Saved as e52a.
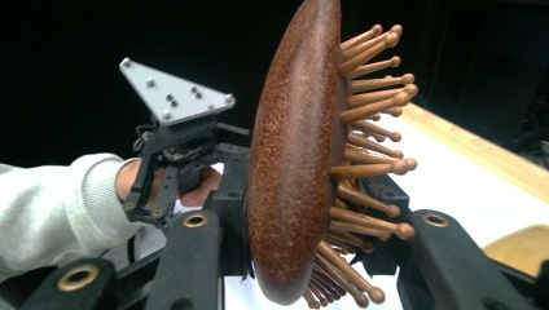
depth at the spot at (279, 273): 0.061 metres.
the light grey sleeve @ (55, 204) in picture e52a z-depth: 0.311 metres.
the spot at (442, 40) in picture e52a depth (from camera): 1.275 metres.
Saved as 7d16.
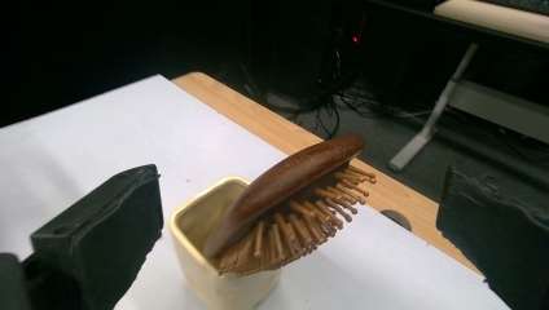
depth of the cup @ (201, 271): 0.217 metres.
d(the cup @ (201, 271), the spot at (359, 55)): 1.947 metres.
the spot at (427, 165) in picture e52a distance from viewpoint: 0.439 metres.
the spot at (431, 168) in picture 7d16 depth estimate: 1.477 metres.
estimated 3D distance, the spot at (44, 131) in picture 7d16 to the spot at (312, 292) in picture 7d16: 0.485 metres.
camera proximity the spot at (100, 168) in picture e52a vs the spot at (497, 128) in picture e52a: The spot at (100, 168) in picture e52a.
